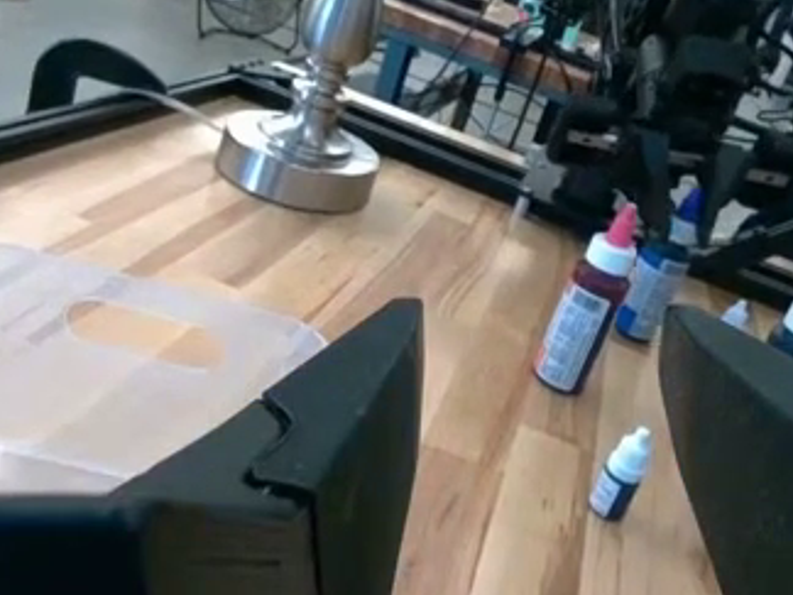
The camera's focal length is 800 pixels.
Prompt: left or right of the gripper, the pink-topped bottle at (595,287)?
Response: Right

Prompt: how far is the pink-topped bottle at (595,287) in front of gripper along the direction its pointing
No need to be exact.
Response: About 0.33 metres

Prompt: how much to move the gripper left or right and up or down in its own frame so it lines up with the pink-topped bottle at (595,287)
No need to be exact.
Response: Right: 0.05 metres, down: 0.15 metres

